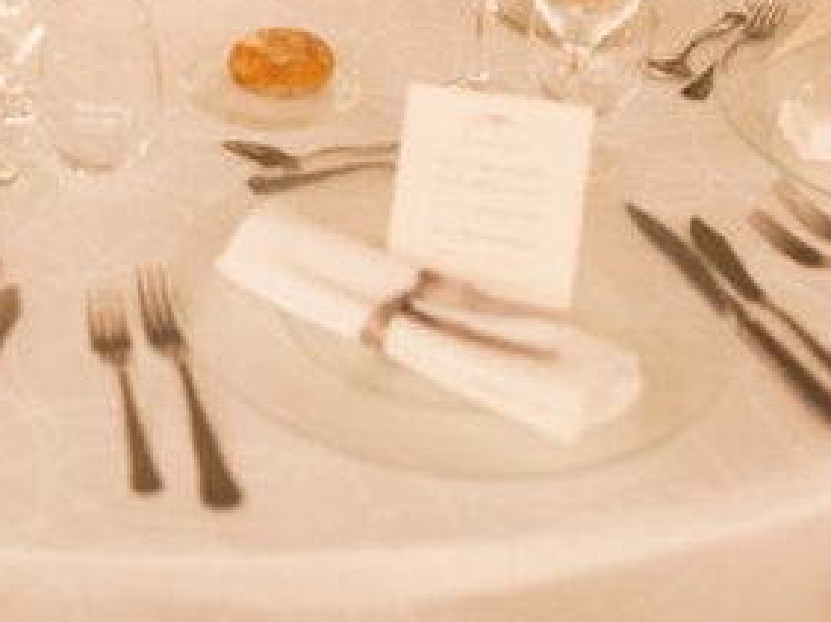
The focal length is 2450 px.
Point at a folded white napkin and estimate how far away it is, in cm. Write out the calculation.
Location: (422, 349)
Opposite edges: (231, 240), (626, 408)
Span in the image = √((626 - 231)² + (408 - 240)²) = 429 px
Physical span ≈ 23.0 cm
Distance = focal length · physical span / span in the image = 2450 · 23.0 / 429 = 131.4 cm
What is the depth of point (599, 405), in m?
1.280
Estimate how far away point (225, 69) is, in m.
1.614
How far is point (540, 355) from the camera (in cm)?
129.5
